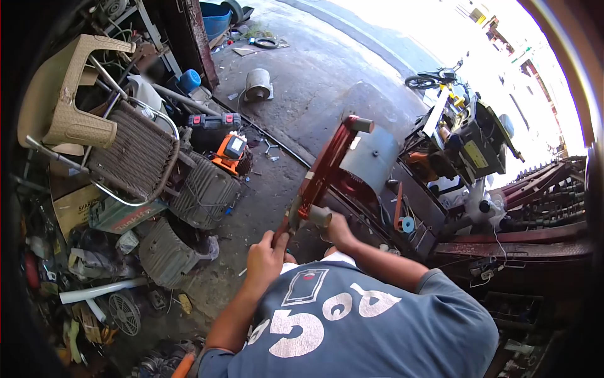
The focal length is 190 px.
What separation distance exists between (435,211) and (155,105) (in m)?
1.841

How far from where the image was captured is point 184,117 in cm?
106.2

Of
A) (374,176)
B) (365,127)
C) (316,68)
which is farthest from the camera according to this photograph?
(316,68)

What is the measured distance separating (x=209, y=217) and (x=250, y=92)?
1089mm

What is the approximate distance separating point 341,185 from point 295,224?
663mm

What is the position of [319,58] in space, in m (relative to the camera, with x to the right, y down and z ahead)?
(0.183, -1.730, 2.079)

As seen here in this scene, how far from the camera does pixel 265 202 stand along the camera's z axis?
141.9 cm

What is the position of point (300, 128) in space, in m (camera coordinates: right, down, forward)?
(-0.049, -0.521, 1.554)

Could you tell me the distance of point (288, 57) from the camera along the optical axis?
1854mm

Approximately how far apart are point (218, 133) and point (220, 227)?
68.0 cm

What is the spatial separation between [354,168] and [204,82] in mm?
1507

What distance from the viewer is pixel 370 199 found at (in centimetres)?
113.7

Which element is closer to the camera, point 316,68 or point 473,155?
point 473,155

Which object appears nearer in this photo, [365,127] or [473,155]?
[365,127]

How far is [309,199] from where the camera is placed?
0.454 m

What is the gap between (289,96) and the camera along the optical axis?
5.384ft

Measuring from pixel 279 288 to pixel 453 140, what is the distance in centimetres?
123.2

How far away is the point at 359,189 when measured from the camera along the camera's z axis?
1112 millimetres

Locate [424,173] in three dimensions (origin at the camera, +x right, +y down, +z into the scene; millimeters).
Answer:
(930, -143, 1311)

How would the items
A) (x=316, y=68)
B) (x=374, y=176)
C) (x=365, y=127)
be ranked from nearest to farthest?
1. (x=365, y=127)
2. (x=374, y=176)
3. (x=316, y=68)

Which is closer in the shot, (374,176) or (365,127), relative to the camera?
(365,127)

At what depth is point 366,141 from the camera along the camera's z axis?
85.7cm

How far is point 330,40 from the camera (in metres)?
2.282
